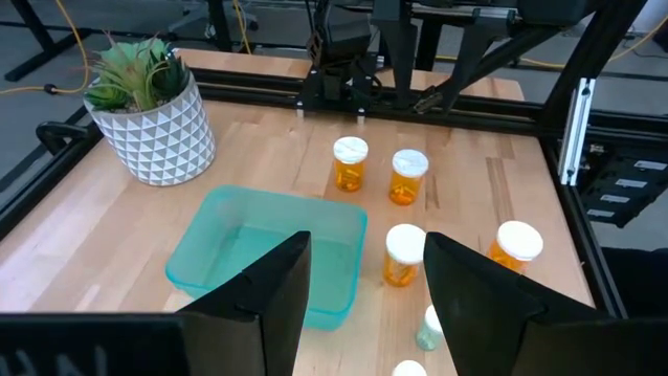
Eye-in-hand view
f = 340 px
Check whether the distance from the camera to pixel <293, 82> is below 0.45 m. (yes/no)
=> no
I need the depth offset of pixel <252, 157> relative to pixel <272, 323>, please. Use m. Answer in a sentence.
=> Taking pixel <272, 323> as the reference, pixel <252, 157> is farther away by 0.466 m.
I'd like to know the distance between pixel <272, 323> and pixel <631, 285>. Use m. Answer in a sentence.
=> A string stretched from pixel <272, 323> to pixel <631, 285> would measure 0.492 m.
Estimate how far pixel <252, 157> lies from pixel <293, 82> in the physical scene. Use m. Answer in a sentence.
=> The estimated distance from pixel <252, 157> to pixel <293, 82> is 0.191 m.
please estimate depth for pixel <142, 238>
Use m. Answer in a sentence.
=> Pixel <142, 238> appears at a camera distance of 0.433 m.
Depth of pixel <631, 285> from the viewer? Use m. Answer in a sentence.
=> Pixel <631, 285> has a depth from the camera of 0.390 m.
